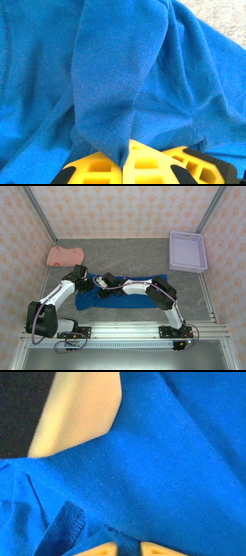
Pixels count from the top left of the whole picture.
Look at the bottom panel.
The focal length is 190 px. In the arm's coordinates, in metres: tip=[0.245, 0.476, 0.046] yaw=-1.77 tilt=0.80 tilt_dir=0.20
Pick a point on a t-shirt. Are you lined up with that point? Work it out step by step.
T-shirt: pixel (176, 461)
Spot straight below the gripper: (130, 551)
Offset right in the picture ≈ 0.026 m
Offset up in the picture ≈ 0.041 m
Picture right, in the arm's axes = (cos(yaw), sin(yaw)) = (cos(-1.77), sin(-1.77)) = (-0.198, -0.980)
Picture up, in the arm's axes = (-sin(yaw), cos(yaw)) = (0.980, -0.198)
Move = offset right × picture right + offset up × picture up = 0.026 × (-0.198, -0.980) + 0.041 × (0.980, -0.198) = (0.035, -0.034) m
Target = tip + move = (0.245, 0.476) + (0.035, -0.034) = (0.280, 0.442) m
Distance to move = √(0.035² + (-0.034)²) = 0.049 m
Lined up (within 0.02 m)? 0.049 ≥ 0.02, so no
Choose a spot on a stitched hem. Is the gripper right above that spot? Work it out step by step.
Stitched hem: pixel (66, 527)
Spot straight below the gripper: (130, 551)
Offset right in the picture ≈ -0.042 m
Offset up in the picture ≈ 0.012 m
Picture right, in the arm's axes = (cos(yaw), sin(yaw)) = (cos(-1.77), sin(-1.77)) = (-0.198, -0.980)
Picture up, in the arm's axes = (-sin(yaw), cos(yaw)) = (0.980, -0.198)
Move = offset right × picture right + offset up × picture up = -0.042 × (-0.198, -0.980) + 0.012 × (0.980, -0.198) = (0.020, 0.039) m
Target = tip + move = (0.245, 0.476) + (0.020, 0.039) = (0.265, 0.515) m
Distance to move = √(0.020² + 0.039²) = 0.044 m
Lined up (within 0.02 m)? 0.044 ≥ 0.02, so no
